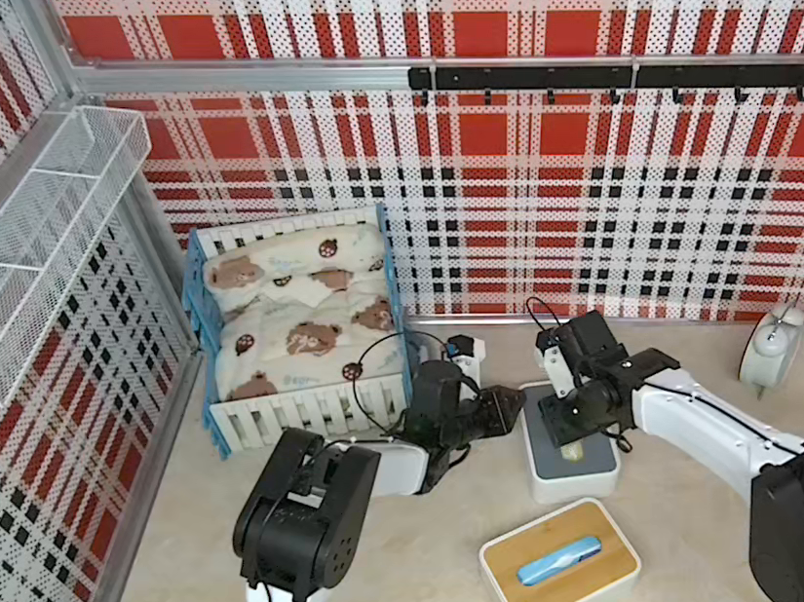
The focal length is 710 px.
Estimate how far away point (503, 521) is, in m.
0.993
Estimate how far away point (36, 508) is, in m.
0.868
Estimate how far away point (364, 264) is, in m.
1.121
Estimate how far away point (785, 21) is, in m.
0.885
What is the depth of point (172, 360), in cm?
123.4
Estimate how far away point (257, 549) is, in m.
0.610
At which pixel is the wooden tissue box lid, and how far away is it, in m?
(539, 568), 0.898 m
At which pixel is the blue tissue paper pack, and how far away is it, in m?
(540, 569), 0.898 m
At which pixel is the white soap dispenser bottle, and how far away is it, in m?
(772, 348), 1.052 m
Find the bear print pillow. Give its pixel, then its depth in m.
(312, 308), 1.145 m
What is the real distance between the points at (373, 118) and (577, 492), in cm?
59.4
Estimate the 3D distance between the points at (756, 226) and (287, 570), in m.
0.896
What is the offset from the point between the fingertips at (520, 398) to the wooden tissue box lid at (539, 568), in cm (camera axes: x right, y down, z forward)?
1.9, 21.2, -16.3
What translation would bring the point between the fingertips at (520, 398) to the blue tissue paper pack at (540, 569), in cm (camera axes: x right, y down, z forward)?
2.0, 21.3, -16.4
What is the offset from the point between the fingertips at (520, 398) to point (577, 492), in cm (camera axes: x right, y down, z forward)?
7.7, 13.0, -6.4
